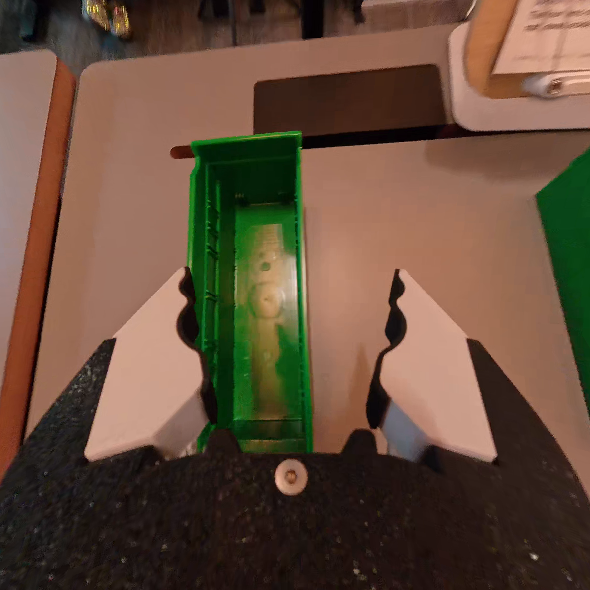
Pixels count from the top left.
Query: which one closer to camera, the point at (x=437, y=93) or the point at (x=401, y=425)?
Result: point at (x=401, y=425)
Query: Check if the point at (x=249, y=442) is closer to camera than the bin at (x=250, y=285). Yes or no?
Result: yes
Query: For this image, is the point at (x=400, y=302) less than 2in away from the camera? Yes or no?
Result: no
